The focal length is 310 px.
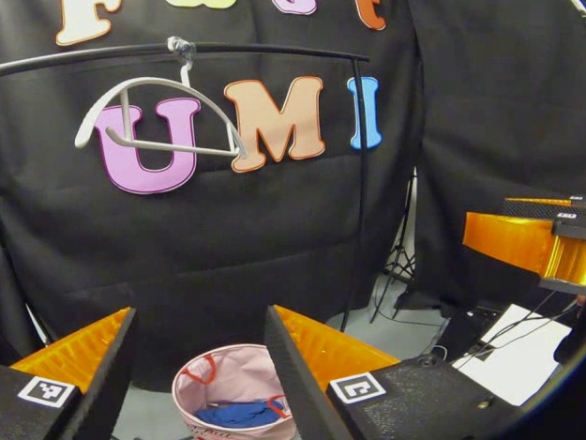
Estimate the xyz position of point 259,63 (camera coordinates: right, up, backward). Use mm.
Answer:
(-72, 524, -779)

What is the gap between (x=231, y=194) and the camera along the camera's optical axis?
0.881m

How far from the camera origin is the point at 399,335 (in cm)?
153.6

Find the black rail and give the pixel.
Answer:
(124, 52)

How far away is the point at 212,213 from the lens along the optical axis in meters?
0.866

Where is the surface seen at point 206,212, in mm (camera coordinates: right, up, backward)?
(-253, 24, -855)

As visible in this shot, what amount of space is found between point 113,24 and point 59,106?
305mm

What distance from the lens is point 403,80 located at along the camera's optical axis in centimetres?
94.8

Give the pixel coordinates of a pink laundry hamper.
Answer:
(214,384)

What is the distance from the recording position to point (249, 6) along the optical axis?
2.266 feet

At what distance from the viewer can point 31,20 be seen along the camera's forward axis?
1.268 feet

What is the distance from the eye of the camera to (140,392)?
3.208 ft

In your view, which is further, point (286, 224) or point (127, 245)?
point (286, 224)

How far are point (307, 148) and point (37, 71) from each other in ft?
2.808

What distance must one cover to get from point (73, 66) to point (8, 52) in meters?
0.215

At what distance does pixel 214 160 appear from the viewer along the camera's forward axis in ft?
2.667

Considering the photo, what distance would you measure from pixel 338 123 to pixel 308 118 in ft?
0.398

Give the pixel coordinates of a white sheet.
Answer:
(522, 366)

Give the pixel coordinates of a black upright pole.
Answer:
(363, 175)

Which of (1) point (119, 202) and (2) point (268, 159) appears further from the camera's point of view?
(2) point (268, 159)
